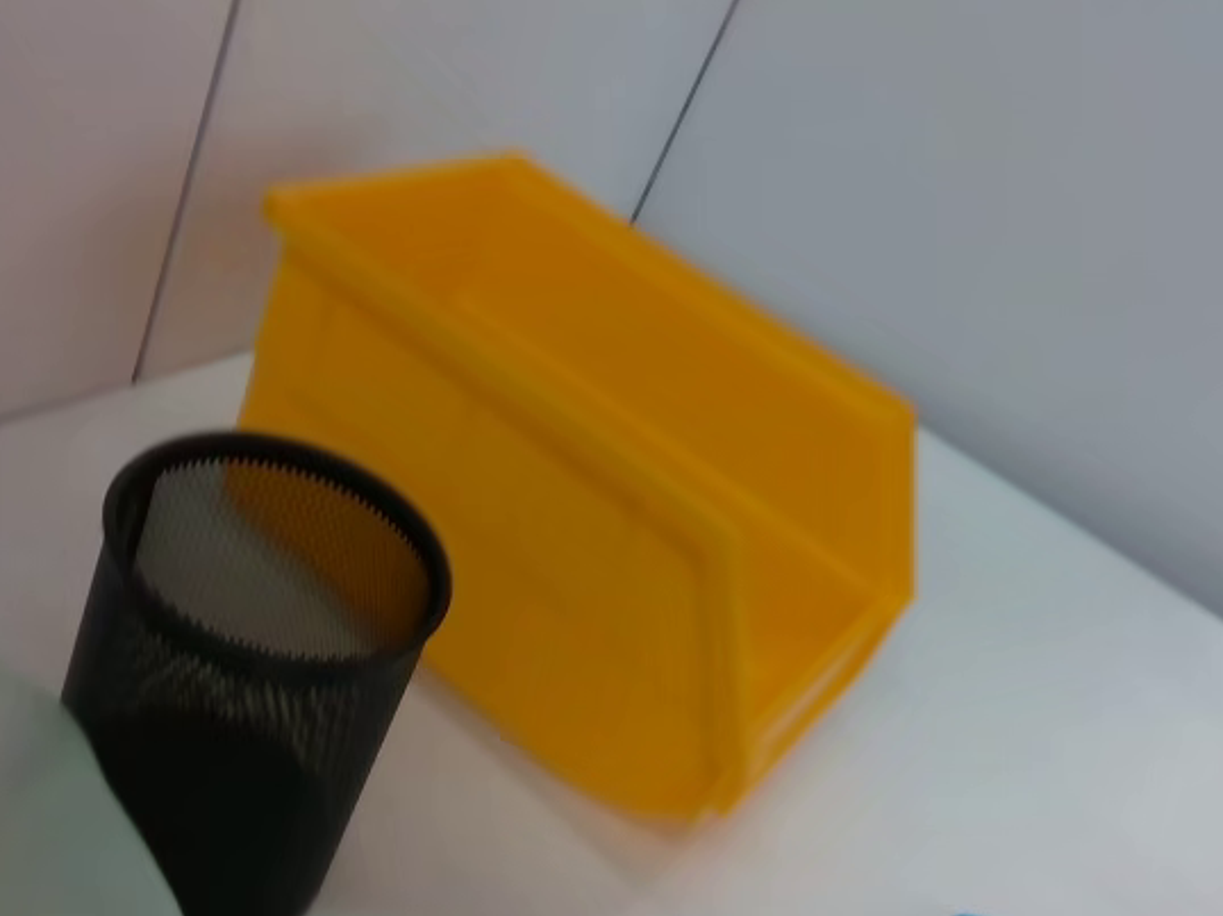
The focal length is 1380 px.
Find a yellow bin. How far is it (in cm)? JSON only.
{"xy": [664, 492], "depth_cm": 37.0}
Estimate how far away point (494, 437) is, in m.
0.41
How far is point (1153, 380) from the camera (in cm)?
72.0
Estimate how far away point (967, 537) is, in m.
0.67
